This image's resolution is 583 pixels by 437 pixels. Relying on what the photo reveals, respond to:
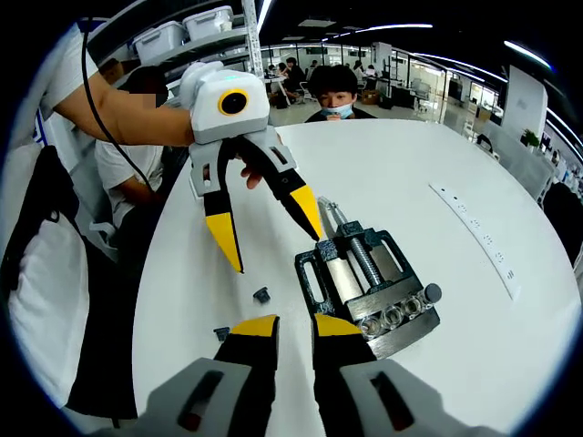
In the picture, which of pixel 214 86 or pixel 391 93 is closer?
pixel 214 86

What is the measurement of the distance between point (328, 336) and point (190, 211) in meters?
0.34

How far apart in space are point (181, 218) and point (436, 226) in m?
0.46

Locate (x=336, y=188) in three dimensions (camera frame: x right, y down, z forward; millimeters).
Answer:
(76, -67, 338)

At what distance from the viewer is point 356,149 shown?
0.44m

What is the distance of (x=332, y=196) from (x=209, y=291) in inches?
9.61

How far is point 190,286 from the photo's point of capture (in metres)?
0.23

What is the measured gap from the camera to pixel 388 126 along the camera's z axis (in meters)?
0.58

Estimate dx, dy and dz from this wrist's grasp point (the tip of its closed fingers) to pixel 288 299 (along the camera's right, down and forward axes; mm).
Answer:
(-11, 23, 81)

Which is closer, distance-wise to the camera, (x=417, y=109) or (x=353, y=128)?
(x=353, y=128)

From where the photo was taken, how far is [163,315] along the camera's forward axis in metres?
0.19

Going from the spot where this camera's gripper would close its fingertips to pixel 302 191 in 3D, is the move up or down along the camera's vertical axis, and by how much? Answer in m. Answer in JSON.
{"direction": "up", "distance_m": 0.092}

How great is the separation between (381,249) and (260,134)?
189mm

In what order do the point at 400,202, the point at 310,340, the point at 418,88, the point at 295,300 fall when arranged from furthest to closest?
1. the point at 418,88
2. the point at 400,202
3. the point at 295,300
4. the point at 310,340

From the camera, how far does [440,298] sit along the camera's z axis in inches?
4.93

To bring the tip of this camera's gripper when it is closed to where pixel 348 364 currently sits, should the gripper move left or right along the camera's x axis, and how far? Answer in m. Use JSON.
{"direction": "right", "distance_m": 0.017}

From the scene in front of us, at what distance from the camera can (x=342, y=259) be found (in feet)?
0.69

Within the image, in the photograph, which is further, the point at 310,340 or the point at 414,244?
the point at 414,244

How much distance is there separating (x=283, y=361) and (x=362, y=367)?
142 millimetres

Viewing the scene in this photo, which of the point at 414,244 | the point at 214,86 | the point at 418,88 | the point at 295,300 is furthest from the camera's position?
the point at 418,88

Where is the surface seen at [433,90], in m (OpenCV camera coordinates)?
(3.611, -3.513, 3.079)

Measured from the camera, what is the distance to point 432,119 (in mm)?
3366

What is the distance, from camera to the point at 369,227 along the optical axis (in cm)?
26.9

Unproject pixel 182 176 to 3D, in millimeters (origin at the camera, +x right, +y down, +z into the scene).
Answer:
(-302, -132, 445)

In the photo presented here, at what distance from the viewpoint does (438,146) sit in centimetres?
47.3

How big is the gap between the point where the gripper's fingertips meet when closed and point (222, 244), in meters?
0.08

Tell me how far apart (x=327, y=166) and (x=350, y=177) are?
0.06m
